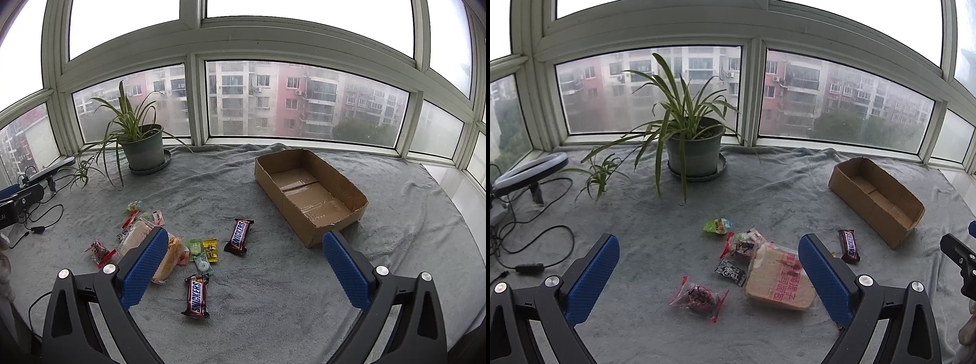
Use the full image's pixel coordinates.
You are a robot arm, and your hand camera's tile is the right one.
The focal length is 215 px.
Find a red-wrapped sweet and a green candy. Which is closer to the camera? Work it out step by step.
Red-wrapped sweet: pixel (697, 297), depth ≈ 25.1 cm
Green candy: pixel (716, 225), depth ≈ 37.4 cm
Depths: 25.1 < 37.4
Closer: red-wrapped sweet
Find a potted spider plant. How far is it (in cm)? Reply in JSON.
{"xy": [693, 146], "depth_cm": 44.5}
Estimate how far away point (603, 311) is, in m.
0.240
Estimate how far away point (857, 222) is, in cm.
38.9
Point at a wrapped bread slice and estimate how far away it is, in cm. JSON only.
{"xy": [778, 285], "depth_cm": 25.3}
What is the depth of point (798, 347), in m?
0.201
